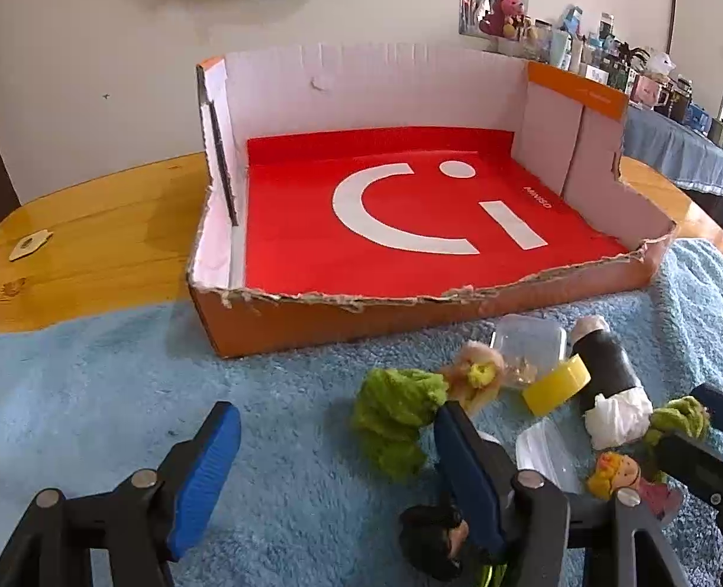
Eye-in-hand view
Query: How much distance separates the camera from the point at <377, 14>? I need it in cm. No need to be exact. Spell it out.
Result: Ninety-two centimetres
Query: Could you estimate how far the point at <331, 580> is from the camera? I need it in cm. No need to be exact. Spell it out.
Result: Nine centimetres
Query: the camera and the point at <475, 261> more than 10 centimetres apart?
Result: Yes
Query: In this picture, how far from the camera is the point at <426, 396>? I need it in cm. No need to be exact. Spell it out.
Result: Eleven centimetres
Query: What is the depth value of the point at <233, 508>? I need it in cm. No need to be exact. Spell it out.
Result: Eleven centimetres
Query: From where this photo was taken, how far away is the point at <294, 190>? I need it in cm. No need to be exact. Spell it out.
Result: Twenty-six centimetres
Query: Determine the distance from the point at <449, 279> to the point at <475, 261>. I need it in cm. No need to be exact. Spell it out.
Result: Three centimetres
